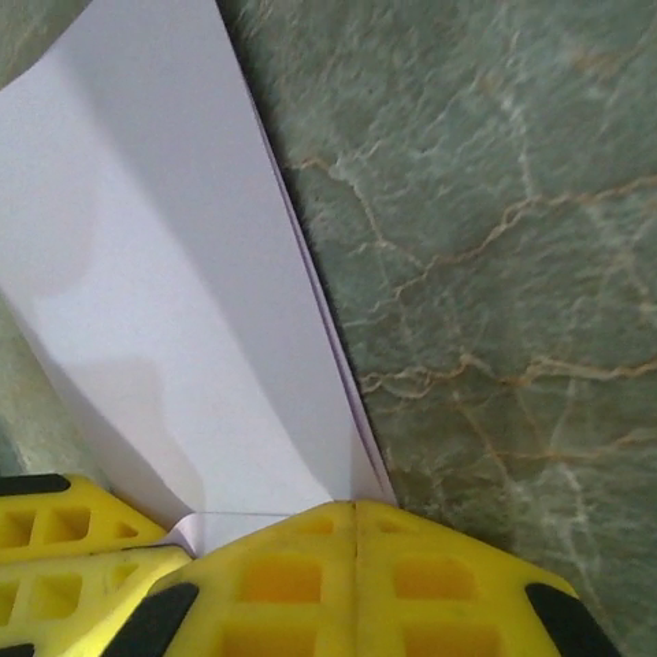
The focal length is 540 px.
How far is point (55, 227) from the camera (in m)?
0.137
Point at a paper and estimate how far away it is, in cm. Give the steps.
Location: (114, 190)
Edges: (56, 44), (230, 513)
Span in the image = √((230 - 56)² + (513 - 44)²) = 500 px
Real span ≈ 11.2 cm
Depth = focal length × real span / span in the image = 540 × 11.2 / 500 = 12.1 cm
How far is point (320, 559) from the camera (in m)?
0.070
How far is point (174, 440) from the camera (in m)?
0.126
